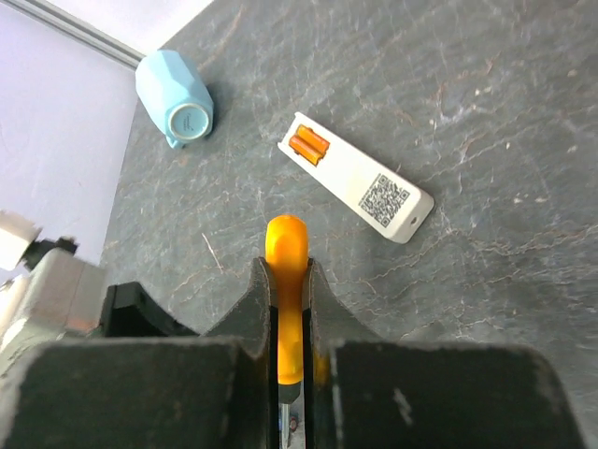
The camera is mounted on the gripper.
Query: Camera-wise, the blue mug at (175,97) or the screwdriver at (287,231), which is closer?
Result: The screwdriver.
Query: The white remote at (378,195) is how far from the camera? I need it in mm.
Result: 231mm.
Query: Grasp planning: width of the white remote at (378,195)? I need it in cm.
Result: 3.5cm.
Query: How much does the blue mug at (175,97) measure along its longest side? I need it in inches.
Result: 4.7in.
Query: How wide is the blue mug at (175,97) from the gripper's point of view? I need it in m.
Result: 0.073m.
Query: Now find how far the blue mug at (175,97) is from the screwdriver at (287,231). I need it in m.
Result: 0.340m.
